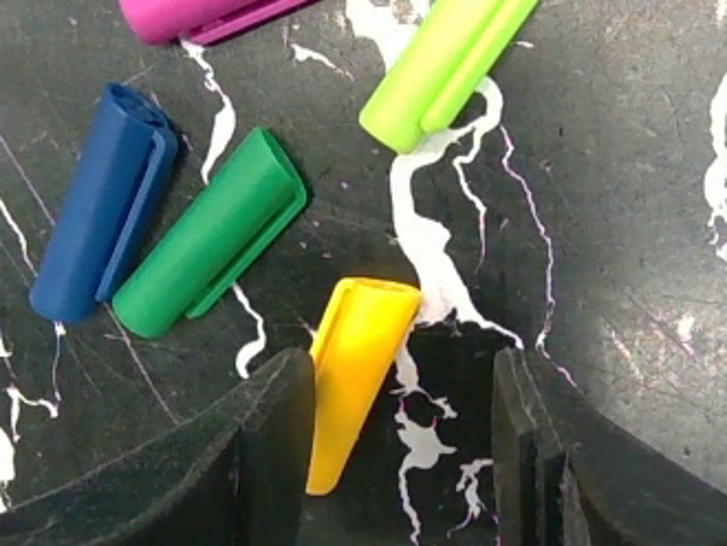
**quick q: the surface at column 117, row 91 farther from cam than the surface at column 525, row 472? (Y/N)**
Y.

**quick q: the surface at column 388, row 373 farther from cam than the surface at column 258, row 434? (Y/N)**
Y.

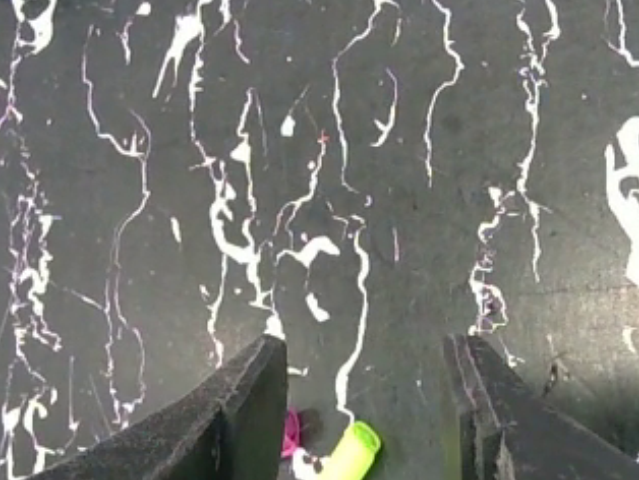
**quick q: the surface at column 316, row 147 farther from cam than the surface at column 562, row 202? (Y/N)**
Y.

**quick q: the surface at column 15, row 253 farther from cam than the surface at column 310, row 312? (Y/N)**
Y.

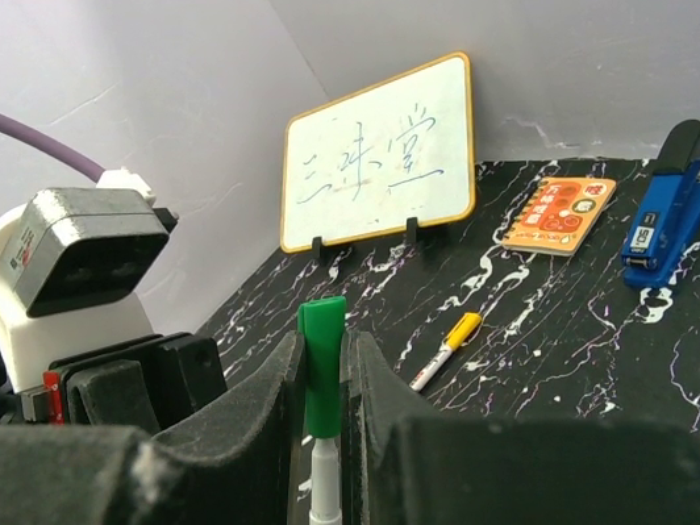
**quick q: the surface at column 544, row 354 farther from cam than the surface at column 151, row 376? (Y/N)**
Y.

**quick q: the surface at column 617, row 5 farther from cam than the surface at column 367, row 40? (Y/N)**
N.

